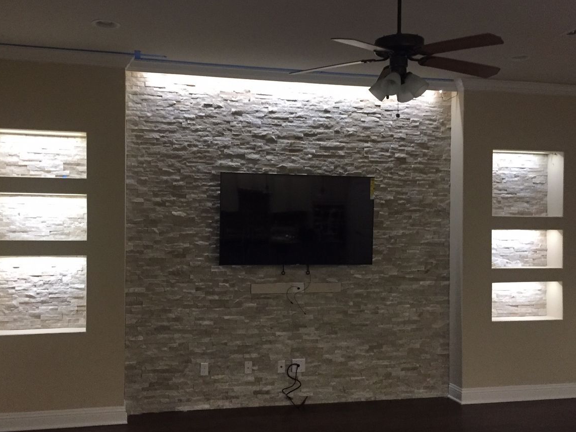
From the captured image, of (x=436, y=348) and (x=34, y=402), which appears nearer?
(x=34, y=402)

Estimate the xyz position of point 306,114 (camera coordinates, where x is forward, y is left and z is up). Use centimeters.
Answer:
(505, -16, 90)

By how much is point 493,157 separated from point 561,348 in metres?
1.93

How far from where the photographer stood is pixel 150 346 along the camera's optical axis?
4.66 m

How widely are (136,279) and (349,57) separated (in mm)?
2504

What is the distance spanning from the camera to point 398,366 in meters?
5.15

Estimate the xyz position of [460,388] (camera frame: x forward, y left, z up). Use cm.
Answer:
(506, -157, -157)

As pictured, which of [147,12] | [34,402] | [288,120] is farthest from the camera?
[288,120]

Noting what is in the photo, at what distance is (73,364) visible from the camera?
432cm

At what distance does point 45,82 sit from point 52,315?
1.85m

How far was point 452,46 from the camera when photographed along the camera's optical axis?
2743 millimetres

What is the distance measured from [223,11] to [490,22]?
5.68ft

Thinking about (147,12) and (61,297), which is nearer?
(147,12)

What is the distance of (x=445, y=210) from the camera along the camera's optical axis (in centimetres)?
531

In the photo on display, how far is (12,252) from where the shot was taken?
4218 mm

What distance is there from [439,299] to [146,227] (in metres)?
2.77

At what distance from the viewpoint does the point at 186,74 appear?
4.70 meters

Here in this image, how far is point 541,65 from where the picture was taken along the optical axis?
4.71 metres

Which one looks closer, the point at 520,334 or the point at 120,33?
the point at 120,33

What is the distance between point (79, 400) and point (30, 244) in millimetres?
1279

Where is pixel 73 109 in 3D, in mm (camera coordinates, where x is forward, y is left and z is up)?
(4390, 1682, 832)

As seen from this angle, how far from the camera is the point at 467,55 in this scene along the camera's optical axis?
441cm

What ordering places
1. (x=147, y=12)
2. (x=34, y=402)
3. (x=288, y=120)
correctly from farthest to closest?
(x=288, y=120), (x=34, y=402), (x=147, y=12)
